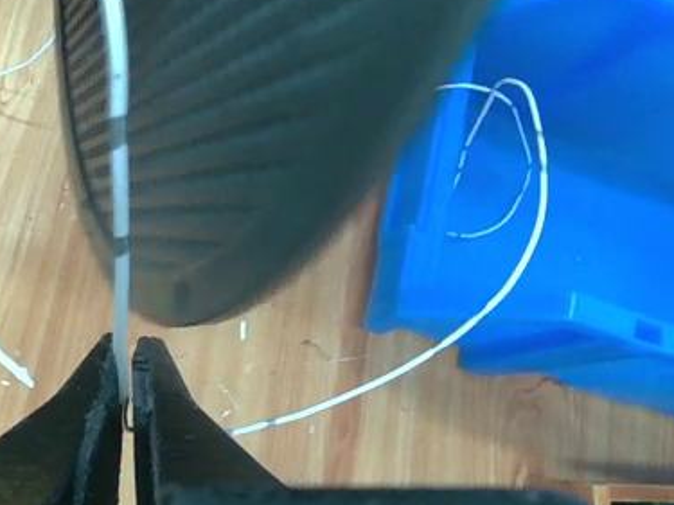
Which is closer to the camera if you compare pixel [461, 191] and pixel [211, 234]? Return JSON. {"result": "pixel [211, 234]"}
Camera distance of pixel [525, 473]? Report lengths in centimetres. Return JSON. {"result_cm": 39.2}
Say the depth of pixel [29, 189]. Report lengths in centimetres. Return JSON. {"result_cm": 33.2}
